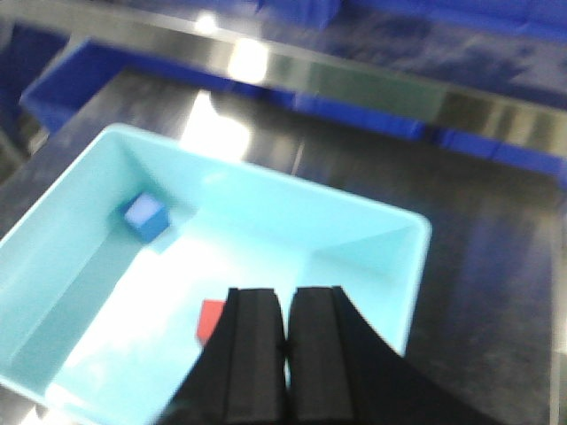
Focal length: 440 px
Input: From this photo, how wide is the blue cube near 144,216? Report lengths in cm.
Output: Something like 4.1 centimetres.
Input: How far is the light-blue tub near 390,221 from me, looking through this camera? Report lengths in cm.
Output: Roughly 38.3 centimetres.
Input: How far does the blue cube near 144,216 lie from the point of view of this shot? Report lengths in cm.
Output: About 45.8 centimetres.
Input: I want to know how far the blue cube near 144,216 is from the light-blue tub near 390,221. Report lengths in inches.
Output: That's roughly 9.8 inches.
